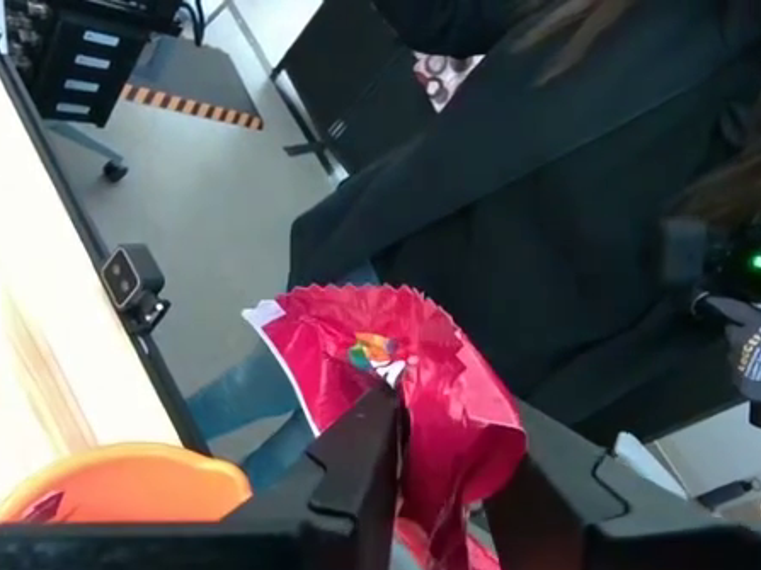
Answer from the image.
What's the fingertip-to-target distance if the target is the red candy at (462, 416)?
about 2.3 cm
